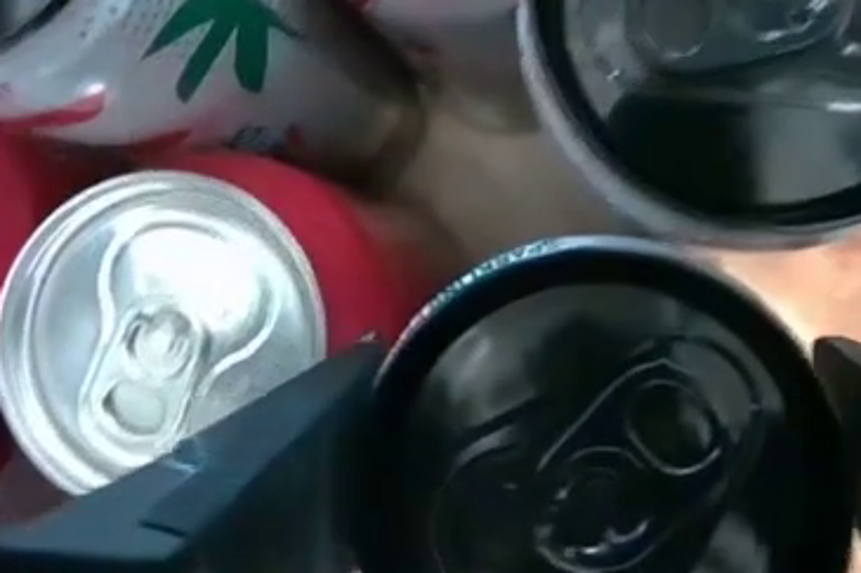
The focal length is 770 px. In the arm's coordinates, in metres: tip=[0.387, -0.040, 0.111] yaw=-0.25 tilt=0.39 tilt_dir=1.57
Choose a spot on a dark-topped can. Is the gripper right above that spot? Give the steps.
Dark-topped can: at (609, 456)
Where the gripper would land: (620, 383)
Gap right in the image ≈ -0.001 m
Gap up in the image ≈ -0.005 m
Image right, in the arm's axes = (cos(yaw), sin(yaw)) = (cos(-0.25), sin(-0.25)) = (0.969, -0.247)
Image up, in the arm's axes = (-sin(yaw), cos(yaw)) = (0.247, 0.969)
Move = gap right · image right + gap up · image up = -0.001 · (0.969, -0.247) + (-0.005) · (0.247, 0.969) = (-0.002, -0.005) m
Goal = tip + move = (0.387, -0.040) + (-0.002, -0.005) = (0.385, -0.045) m
Length of the move = √((-0.002)² + (-0.005)²) = 0.005 m
Lined up (within 0.02 m)? 0.005 < 0.02, so yes
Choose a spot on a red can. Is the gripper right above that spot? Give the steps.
Red can: at (149, 326)
Where the gripper would land: (620, 383)
Gap right in the image ≈ -0.078 m
Gap up in the image ≈ 0.007 m
Image right, in the arm's axes = (cos(yaw), sin(yaw)) = (cos(-0.25), sin(-0.25)) = (0.969, -0.247)
Image up, in the arm's axes = (-sin(yaw), cos(yaw)) = (0.247, 0.969)
Move = gap right · image right + gap up · image up = -0.078 · (0.969, -0.247) + 0.007 · (0.247, 0.969) = (-0.074, 0.026) m
Goal = tip + move = (0.387, -0.040) + (-0.074, 0.026) = (0.313, -0.014) m
Length of the move = √((-0.074)² + 0.026²) = 0.078 m
Lined up (within 0.02 m)? 0.078 ≥ 0.02, so no
